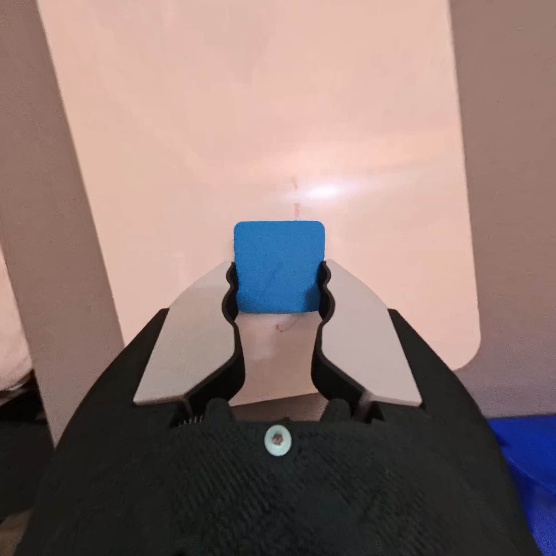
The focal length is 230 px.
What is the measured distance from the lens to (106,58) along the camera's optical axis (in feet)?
0.448

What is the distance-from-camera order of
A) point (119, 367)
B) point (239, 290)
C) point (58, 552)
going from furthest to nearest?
point (239, 290)
point (119, 367)
point (58, 552)

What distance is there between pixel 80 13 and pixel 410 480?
0.252 metres

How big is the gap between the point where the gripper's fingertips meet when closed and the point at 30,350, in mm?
173

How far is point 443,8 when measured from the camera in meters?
0.136

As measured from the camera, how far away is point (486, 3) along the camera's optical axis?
13.6cm

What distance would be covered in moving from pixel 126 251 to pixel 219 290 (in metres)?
0.087

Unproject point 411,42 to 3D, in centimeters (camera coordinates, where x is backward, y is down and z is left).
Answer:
(-13.7, -13.9, -7.9)

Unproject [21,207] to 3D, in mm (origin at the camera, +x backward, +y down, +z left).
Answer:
(-145, -44, 159)

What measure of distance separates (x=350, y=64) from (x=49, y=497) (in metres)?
0.212

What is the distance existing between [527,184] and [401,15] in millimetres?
127

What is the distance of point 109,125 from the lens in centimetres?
14.0

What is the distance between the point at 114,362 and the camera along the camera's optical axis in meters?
0.071

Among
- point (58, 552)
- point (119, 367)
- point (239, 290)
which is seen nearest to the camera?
point (58, 552)

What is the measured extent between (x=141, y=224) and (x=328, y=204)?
11.8 cm

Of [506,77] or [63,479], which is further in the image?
[506,77]

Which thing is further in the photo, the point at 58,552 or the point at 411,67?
the point at 411,67

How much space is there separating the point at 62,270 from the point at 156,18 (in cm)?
16.1

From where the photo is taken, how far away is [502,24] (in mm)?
137

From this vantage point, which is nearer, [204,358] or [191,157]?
[204,358]

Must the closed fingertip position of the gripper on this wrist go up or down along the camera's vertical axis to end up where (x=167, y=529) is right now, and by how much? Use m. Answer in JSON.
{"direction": "down", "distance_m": 0.049}

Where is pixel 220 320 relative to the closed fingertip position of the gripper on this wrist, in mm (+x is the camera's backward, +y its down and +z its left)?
(58, 23, 21)

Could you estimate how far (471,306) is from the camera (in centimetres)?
15.2

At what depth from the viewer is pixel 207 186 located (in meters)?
0.144

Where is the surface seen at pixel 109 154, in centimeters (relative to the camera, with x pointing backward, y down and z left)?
(-14.2, -7.5, 10.3)

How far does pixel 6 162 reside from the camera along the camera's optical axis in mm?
142

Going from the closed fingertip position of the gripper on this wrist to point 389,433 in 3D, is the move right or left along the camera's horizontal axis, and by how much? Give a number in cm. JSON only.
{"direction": "right", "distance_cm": 2.5}
